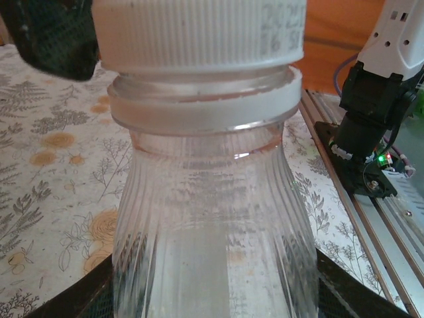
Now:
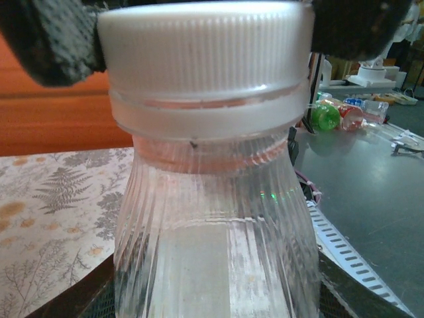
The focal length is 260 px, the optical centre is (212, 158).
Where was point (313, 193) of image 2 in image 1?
[405, 167]
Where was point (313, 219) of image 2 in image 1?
[403, 189]
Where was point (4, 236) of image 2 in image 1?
[103, 117]
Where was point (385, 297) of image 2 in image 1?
out of view
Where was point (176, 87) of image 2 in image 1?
moved
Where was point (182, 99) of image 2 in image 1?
moved
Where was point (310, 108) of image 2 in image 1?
[419, 88]
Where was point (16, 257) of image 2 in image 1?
[112, 135]
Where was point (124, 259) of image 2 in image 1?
on the gripper
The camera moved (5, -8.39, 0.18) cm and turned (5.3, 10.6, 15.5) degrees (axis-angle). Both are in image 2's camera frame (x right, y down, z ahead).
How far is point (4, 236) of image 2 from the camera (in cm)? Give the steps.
Same point in image 1: (103, 117)
Lens distortion: small
With the camera's turn undone = (103, 117) rotated by (-5.3, -10.6, -15.5) degrees = (38, 179)
Parallax in y = 179 - 236 = -57 px
Pixels from centre = 179 - 158 = 21 px
Depth = (focal length · move down - pixels from centre · move ahead) / parallax = (260 · (-8.39) - 21 · 0.18) / (-57) = (-2181.4 - 3.78) / (-57) = -2185.18 / (-57) = 38.3 cm
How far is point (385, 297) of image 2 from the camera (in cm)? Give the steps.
Same point in image 1: out of view, so can't triangulate
Depth by eye ≈ 29.8 cm
